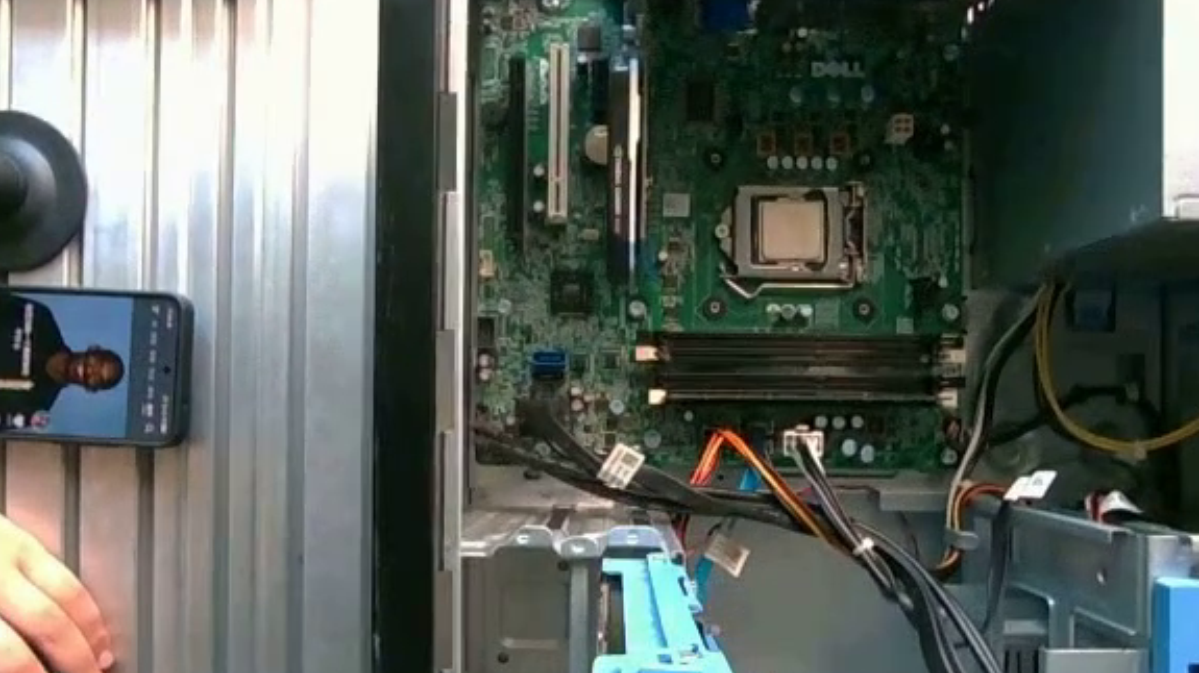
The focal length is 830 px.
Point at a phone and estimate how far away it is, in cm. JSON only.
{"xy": [84, 367], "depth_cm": 41.7}
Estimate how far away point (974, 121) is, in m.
0.42
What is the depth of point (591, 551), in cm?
27.3
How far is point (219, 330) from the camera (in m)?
0.43
